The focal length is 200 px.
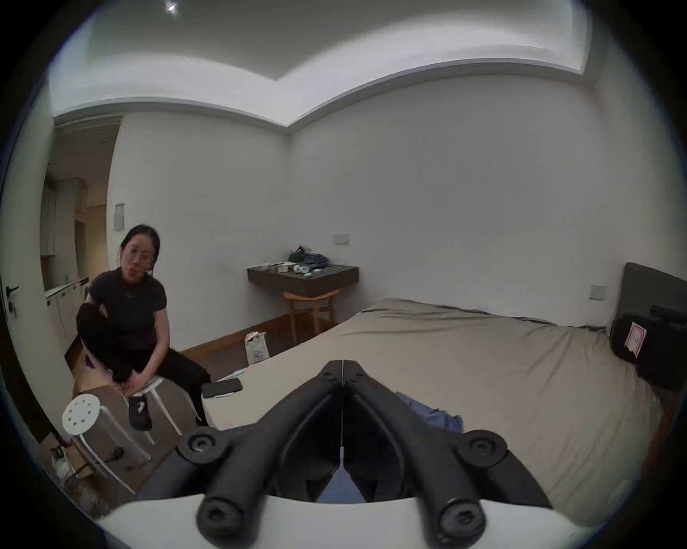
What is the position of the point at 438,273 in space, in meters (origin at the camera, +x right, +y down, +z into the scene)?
(0.697, -0.015, 1.397)

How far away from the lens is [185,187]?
4.401 feet

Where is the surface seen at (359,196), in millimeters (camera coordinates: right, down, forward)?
(132, -684, 1684)

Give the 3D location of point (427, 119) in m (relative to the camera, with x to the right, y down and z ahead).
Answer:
(0.642, -1.202, 1.176)

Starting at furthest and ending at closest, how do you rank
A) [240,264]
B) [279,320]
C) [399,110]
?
[279,320]
[240,264]
[399,110]

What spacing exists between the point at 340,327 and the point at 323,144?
1773 millimetres

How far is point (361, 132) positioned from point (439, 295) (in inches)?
60.58

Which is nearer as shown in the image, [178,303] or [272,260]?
[178,303]

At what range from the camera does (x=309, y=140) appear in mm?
1886

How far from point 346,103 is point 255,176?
1184mm

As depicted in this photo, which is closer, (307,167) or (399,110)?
(399,110)

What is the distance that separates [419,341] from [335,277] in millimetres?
832

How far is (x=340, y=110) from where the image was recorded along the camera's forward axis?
5.217ft

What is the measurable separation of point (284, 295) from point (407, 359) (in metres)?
1.019

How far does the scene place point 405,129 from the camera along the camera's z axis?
1300 mm

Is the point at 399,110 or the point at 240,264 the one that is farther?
the point at 240,264

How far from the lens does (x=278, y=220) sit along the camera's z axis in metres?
2.117

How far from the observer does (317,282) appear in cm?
144.0

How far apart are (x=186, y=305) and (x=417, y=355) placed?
1.847 m

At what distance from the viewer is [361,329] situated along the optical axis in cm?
112.3

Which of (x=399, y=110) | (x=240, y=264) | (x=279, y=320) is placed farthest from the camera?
(x=279, y=320)

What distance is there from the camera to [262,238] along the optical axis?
2009 millimetres
